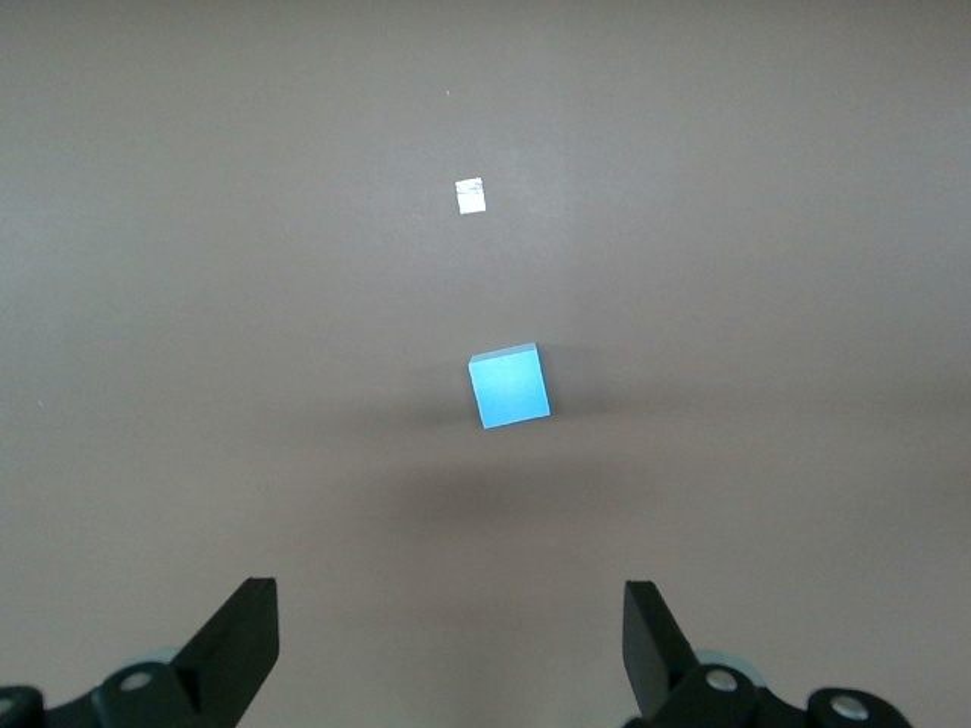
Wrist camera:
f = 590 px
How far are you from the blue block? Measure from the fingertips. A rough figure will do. It measures 0.38 m.
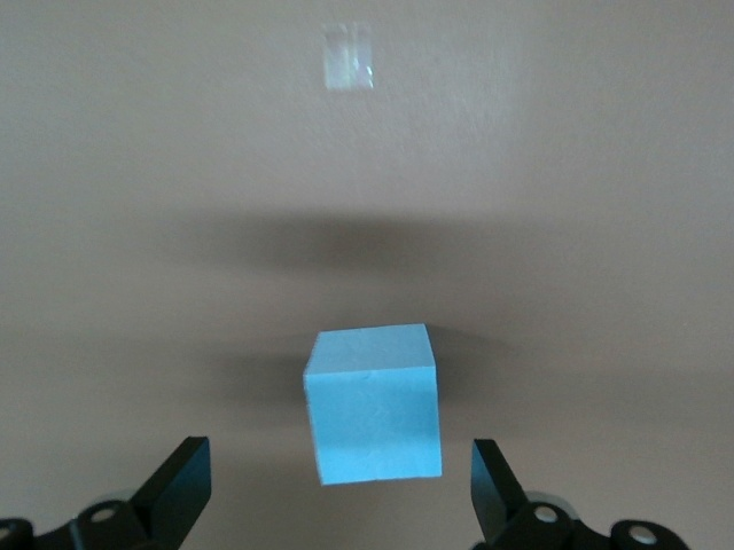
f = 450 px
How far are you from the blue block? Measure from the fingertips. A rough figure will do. It measures 0.03 m.
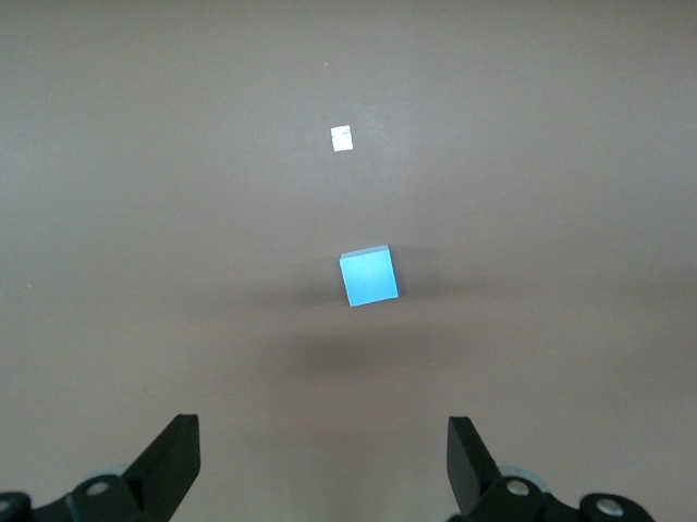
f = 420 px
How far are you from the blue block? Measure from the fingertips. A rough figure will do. It measures 0.38 m.
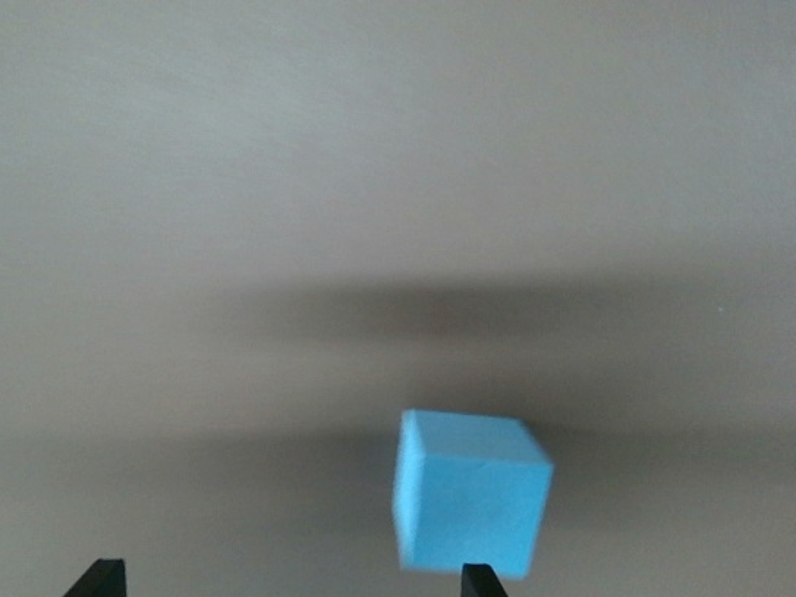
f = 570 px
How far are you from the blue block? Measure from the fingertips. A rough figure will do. It measures 0.09 m.
